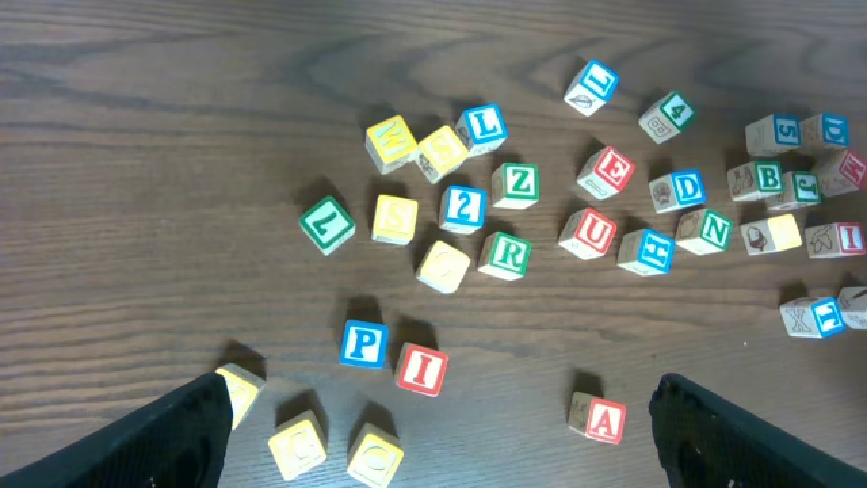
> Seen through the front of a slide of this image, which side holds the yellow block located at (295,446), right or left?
left
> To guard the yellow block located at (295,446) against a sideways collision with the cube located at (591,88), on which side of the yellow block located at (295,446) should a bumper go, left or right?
right
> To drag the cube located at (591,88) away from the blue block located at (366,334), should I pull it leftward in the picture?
no
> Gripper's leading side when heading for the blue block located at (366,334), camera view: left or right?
left
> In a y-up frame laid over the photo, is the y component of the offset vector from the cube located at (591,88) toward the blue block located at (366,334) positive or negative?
negative
